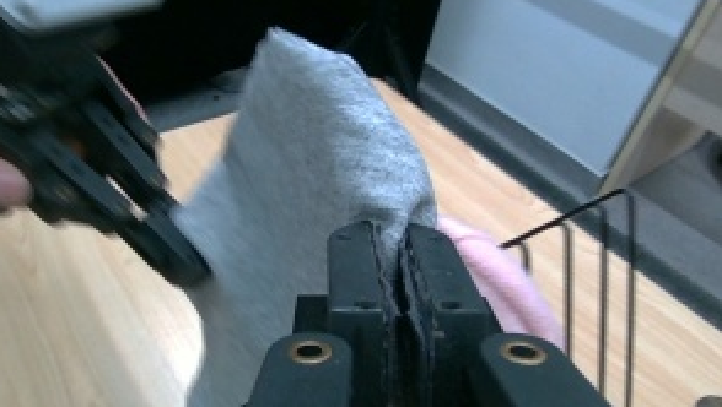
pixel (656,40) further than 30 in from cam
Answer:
yes
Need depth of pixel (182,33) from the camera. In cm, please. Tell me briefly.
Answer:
From the viewpoint of this photo, pixel (182,33) is 164.1 cm away.
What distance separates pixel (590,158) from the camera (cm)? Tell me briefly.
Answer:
Along the camera's viewing axis, pixel (590,158) is 156.3 cm out.
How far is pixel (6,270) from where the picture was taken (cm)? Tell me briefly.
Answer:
The camera sees pixel (6,270) at a depth of 42.8 cm.
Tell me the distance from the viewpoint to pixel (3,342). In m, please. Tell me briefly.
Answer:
Pixel (3,342) appears at a camera distance of 0.379 m.
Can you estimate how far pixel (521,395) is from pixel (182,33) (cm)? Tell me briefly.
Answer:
The actual distance between pixel (182,33) and pixel (521,395) is close to 176.4 cm.
